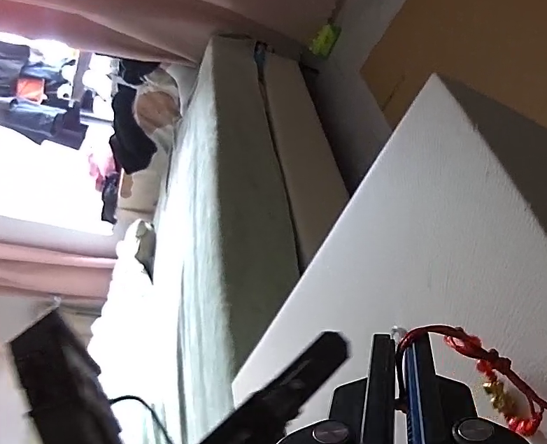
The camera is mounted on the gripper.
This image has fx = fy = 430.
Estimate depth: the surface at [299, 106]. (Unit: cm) 127.0 cm
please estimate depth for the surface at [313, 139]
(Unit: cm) 114.2 cm
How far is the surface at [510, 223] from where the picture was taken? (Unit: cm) 16.1 cm
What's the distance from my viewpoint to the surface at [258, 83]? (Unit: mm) 1293 mm
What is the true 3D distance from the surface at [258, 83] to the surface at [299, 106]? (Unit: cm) 15.3 cm
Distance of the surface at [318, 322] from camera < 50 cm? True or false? True
